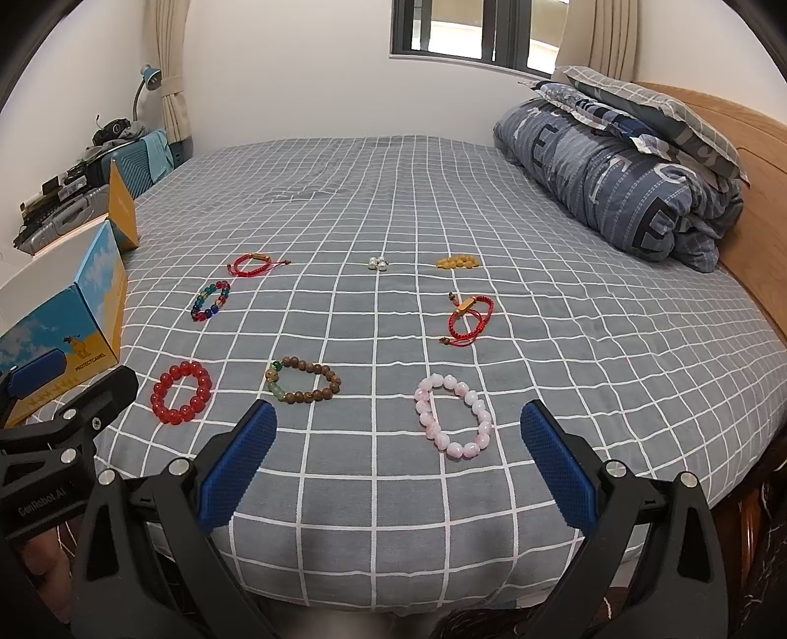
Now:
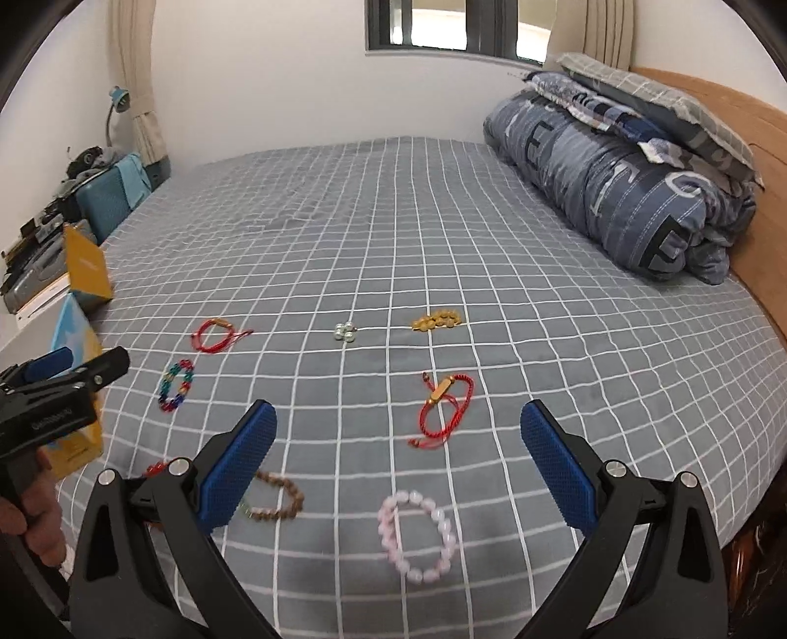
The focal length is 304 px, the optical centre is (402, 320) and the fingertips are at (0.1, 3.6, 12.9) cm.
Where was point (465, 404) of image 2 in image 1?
[487, 317]
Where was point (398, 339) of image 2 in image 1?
[425, 271]
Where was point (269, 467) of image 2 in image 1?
[306, 357]
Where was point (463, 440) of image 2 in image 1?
[487, 343]
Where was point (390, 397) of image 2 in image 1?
[421, 309]
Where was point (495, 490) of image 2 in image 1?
[520, 381]
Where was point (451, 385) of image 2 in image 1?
[474, 303]
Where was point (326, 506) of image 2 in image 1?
[363, 389]
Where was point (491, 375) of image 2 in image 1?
[507, 300]
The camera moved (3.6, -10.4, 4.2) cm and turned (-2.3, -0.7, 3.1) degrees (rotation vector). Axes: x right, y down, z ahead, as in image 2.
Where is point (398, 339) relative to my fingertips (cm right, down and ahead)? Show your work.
Same point in image 1: (425, 271)
Lens distortion: small
Corrected for the turn = (425, 271) rotated by (2.3, 0.7, -3.1) degrees = (426, 257)
Shift in y = 257 − 339 = -82 px
Pixels from centre = 257 − 320 = -63 px
Depth = (focal length × move down − pixels from centre × move ahead) ÷ shift = (304 × (-10.4) − (-63) × 4.2) ÷ (-82) = (-3161.6 − (-264.6)) ÷ (-82) = -2897 ÷ (-82) = 35.3 cm
Right of the camera = (x − centre x) × depth ÷ focal length = (398 − 402) × 35.3 ÷ 304 = -0.5 cm
Down from the camera = (y − centre y) × depth ÷ focal length = (339 − 320) × 35.3 ÷ 304 = 2.2 cm
Offset = (right, down, depth) − fingertips = (-0.5, 2.2, 35.3) − (0.1, 3.6, 12.9) = (-0.6, -1.4, 22.4) cm
Between the fingers? no
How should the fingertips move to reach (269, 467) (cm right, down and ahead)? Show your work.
Same point in image 1: (306, 357)
Lens distortion: too large to triangulate
Depth by eye ≈ 23.3 cm
Right of the camera ≈ -12.0 cm
Down from the camera ≈ 13.3 cm
Offset = (right, down, depth) − fingertips = (-12.0, 13.3, 23.3) − (0.1, 3.6, 12.9) = (-12.1, 9.7, 10.4) cm
Between the fingers? no
